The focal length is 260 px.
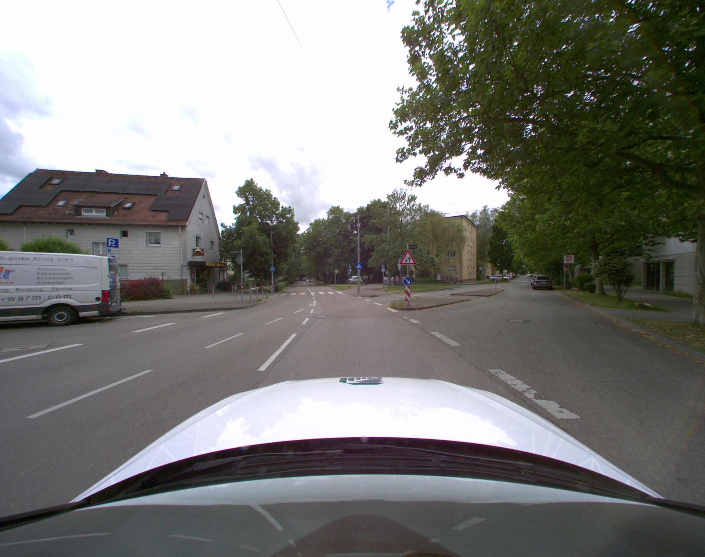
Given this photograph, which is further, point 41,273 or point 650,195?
point 650,195

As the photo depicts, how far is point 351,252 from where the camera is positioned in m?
61.0

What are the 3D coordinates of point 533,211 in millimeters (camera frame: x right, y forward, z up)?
(11828, 17746, 4360)

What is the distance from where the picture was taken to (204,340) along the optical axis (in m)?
6.73

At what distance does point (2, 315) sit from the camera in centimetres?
842

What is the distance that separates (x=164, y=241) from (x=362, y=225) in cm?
4356

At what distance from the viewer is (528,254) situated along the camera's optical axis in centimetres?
3254

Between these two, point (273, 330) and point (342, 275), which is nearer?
point (273, 330)

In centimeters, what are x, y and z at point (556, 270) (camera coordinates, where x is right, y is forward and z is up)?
(2888, 3836, 99)

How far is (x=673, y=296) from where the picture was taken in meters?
18.2

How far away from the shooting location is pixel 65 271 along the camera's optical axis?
30.3 feet

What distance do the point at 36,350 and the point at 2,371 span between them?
1.96m

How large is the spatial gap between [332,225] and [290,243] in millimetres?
32946

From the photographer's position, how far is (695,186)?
6480 mm

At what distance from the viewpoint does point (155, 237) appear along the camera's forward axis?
78.5ft

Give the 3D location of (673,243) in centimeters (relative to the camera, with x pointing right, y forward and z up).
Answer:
(2516, 2104, 260)

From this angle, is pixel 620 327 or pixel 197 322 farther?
pixel 197 322

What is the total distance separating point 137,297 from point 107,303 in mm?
9228

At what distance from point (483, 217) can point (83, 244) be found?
79.2 m

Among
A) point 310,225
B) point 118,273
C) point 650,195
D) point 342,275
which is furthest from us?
point 310,225

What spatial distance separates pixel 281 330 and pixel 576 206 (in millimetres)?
10216

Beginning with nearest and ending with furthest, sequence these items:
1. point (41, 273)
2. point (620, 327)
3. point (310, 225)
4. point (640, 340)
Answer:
point (640, 340)
point (620, 327)
point (41, 273)
point (310, 225)

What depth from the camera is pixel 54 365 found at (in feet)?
16.4
